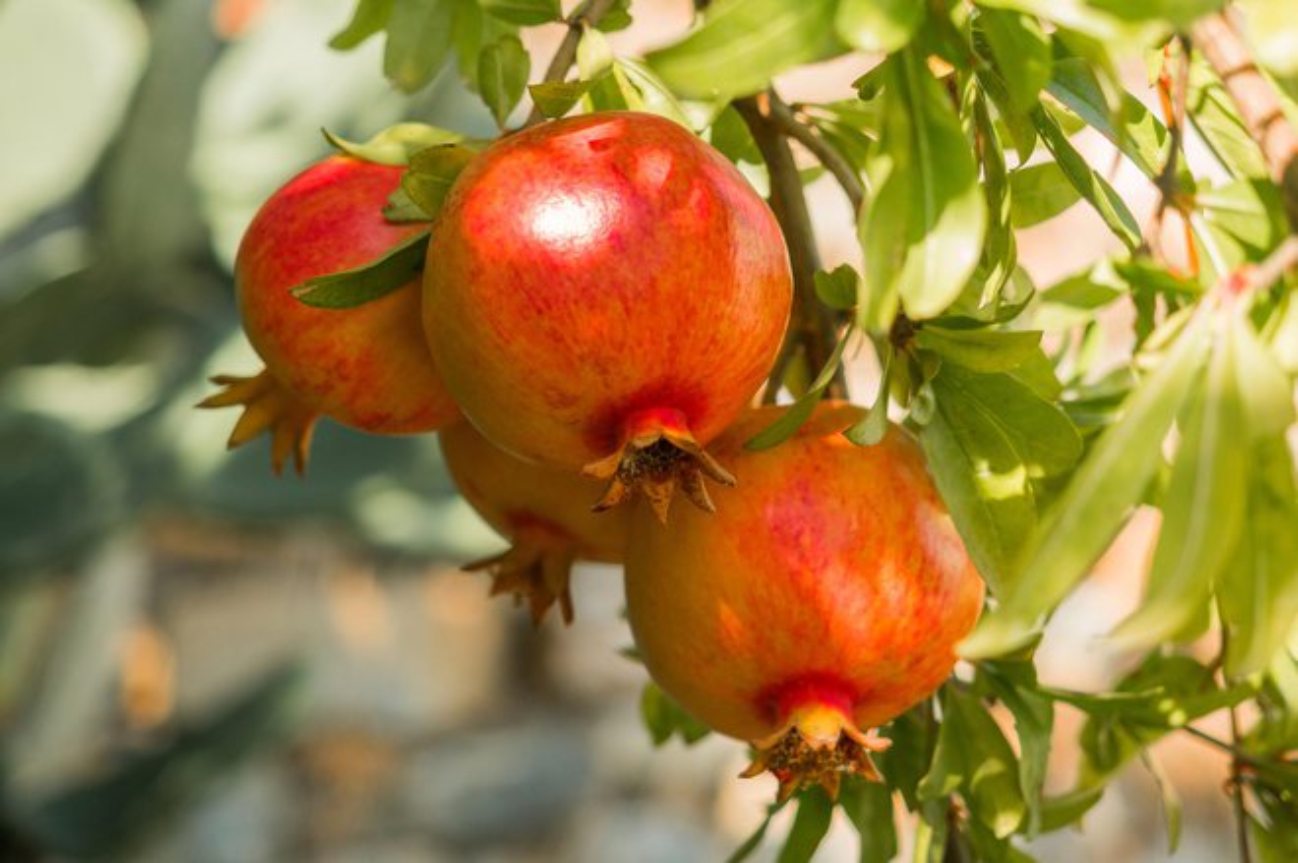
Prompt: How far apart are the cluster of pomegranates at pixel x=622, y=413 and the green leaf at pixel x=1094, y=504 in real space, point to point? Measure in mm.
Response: 129 mm

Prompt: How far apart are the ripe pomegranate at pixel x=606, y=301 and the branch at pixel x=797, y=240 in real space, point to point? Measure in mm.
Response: 115 mm

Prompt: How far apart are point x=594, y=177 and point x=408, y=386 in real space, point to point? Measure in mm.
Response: 97 mm

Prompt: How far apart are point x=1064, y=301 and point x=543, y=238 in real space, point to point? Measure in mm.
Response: 226 mm

